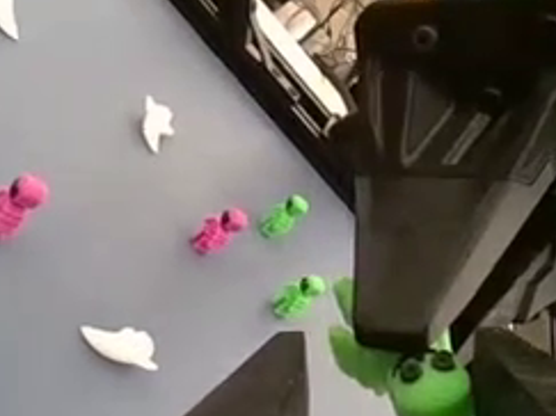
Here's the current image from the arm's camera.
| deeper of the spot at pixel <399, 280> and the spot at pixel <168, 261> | spot at pixel <168, 261> |
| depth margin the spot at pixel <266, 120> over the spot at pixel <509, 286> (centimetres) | 46.7 |
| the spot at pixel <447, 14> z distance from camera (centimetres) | 14.8 |
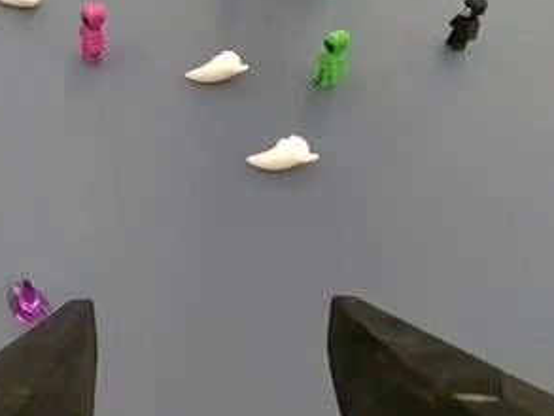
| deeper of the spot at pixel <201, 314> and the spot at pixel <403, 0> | spot at pixel <403, 0> |
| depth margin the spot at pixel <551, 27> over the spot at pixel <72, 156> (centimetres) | 18.0 |
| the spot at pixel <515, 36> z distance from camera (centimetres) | 46.2 |
